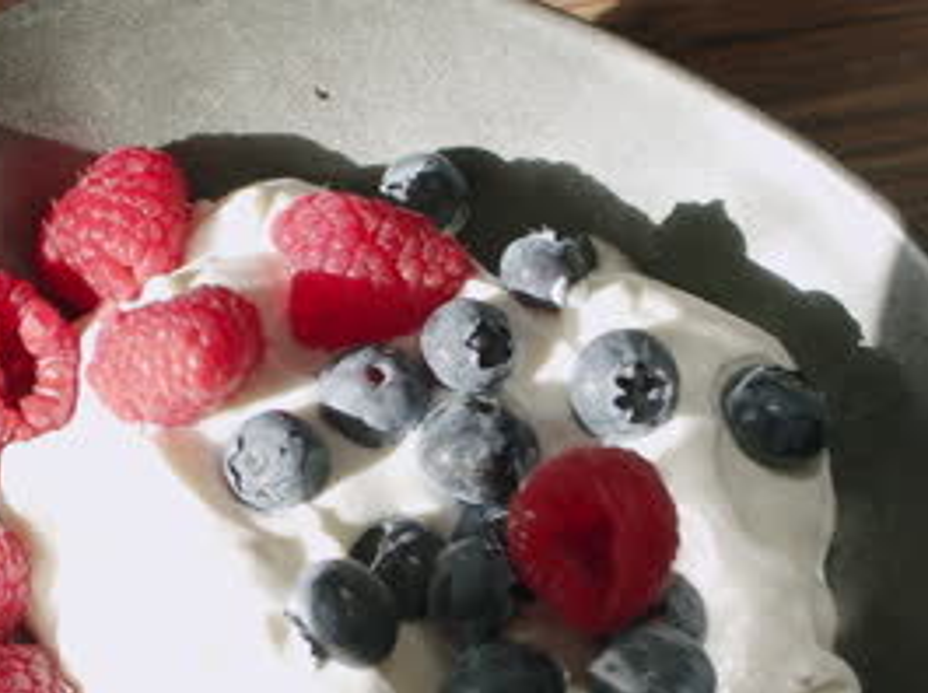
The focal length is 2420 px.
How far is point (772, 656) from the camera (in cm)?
30.0
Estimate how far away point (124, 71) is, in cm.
32.1
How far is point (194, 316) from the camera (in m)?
0.296
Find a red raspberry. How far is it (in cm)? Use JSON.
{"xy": [365, 271], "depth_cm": 30.7}
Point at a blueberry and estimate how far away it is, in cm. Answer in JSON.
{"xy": [653, 684], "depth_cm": 29.0}
